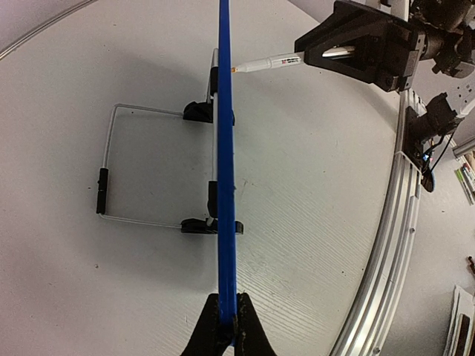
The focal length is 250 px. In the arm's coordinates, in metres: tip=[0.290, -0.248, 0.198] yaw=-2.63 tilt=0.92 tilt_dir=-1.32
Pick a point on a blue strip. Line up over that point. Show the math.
Blue strip: pixel (226, 219)
Where the gripper would land: (176, 287)
Gap right in the image ≈ -0.009 m (measured in the arm's xy plane; from this camera angle, the point appears right of the landing spot)
Gap up in the image ≈ 0.029 m
Image right, in the arm's axes = (cos(yaw), sin(yaw)) = (cos(-2.63), sin(-2.63)) = (-0.872, -0.490)
Image up, in the arm's axes = (-sin(yaw), cos(yaw)) = (0.490, -0.872)
Move = gap right × image right + gap up × image up = -0.009 × (-0.872, -0.490) + 0.029 × (0.490, -0.872) = (0.022, -0.021) m
Target = tip + move = (0.290, -0.248) + (0.022, -0.021) = (0.312, -0.269) m
Length of the move = √(0.022² + (-0.021)²) = 0.030 m
Lined up before the move (within 0.02 m)? 0.030 ≥ 0.02, so no
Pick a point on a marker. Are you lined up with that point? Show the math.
Marker: pixel (287, 59)
Where the gripper would land: (176, 287)
Gap right in the image ≈ 0.050 m
Gap up in the image ≈ 0.166 m
Image right, in the arm's axes = (cos(yaw), sin(yaw)) = (cos(-2.63), sin(-2.63)) = (-0.872, -0.490)
Image up, in the arm's axes = (-sin(yaw), cos(yaw)) = (0.490, -0.872)
Move = gap right × image right + gap up × image up = 0.050 × (-0.872, -0.490) + 0.166 × (0.490, -0.872) = (0.038, -0.169) m
Target = tip + move = (0.290, -0.248) + (0.038, -0.169) = (0.328, -0.417) m
Length of the move = √(0.038² + (-0.169)²) = 0.173 m
Lined up (within 0.02 m)? 0.173 ≥ 0.02, so no
